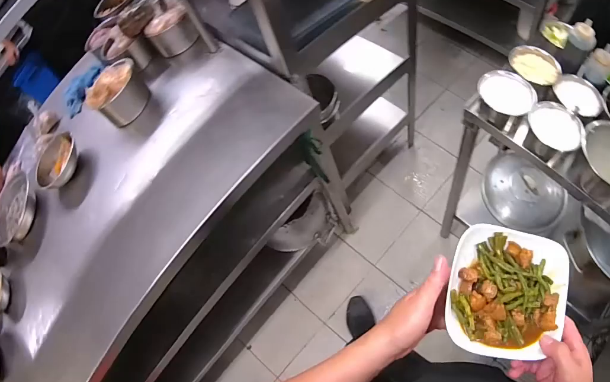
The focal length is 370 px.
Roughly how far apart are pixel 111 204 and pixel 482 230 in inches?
31.43

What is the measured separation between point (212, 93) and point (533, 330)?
0.827 m

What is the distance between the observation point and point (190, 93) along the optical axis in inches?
35.19

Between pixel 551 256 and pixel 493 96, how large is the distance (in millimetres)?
428

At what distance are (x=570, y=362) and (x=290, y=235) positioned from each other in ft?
3.159

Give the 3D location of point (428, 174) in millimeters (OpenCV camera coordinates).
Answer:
(554, -79, 1573)

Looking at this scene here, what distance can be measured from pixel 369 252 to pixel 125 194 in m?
1.037

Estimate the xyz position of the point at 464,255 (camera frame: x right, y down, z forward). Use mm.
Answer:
(184, 75, 390)

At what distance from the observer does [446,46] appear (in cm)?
181.7

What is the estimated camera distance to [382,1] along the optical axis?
880 mm

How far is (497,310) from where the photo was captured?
1.129 feet

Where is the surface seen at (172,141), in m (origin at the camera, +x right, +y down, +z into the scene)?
(-0.320, -0.119, 0.827)

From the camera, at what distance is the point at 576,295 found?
924mm

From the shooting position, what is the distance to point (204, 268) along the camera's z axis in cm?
96.7

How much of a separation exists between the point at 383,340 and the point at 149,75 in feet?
3.252

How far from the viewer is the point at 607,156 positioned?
54.4cm

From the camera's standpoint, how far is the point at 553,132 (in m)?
0.601

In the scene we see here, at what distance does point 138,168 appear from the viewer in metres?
0.826
